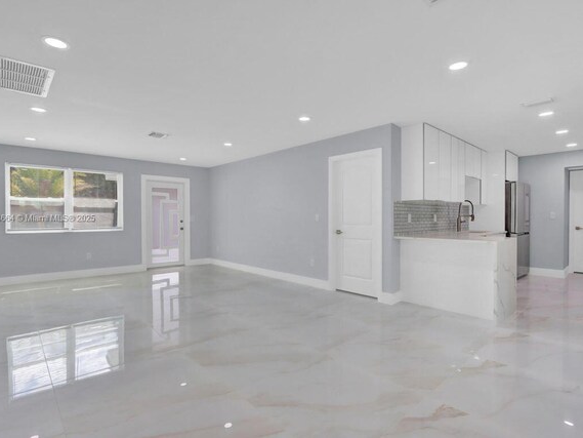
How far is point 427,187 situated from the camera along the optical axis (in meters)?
4.39

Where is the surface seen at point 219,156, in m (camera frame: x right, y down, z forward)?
(-1.51, -1.32, 6.90)

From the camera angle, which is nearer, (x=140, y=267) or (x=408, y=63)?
(x=408, y=63)

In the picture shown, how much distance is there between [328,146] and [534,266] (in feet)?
16.5

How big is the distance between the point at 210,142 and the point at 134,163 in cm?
265

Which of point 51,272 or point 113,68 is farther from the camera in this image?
point 51,272

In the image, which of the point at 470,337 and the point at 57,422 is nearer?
the point at 57,422

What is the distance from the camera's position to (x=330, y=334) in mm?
3318

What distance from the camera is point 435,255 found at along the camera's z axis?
14.1 ft

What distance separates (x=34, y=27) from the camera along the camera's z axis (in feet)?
7.35

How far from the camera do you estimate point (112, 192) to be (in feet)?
23.3

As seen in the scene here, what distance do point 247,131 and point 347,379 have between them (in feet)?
12.2

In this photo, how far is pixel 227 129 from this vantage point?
4.81 metres

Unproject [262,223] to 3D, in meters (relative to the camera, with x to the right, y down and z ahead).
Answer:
(-0.59, 0.08, 6.73)

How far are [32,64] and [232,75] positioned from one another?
165cm

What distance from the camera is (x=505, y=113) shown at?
392 centimetres

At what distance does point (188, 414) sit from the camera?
1989mm

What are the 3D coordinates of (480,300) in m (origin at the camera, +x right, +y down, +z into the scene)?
(2.27, 0.97, 3.86)

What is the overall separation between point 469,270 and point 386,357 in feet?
6.30

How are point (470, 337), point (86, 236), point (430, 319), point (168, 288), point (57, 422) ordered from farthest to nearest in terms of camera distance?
point (86, 236), point (168, 288), point (430, 319), point (470, 337), point (57, 422)

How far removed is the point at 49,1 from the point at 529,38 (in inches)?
124

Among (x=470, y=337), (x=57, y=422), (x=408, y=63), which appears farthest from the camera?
(x=470, y=337)

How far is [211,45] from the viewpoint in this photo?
245 cm
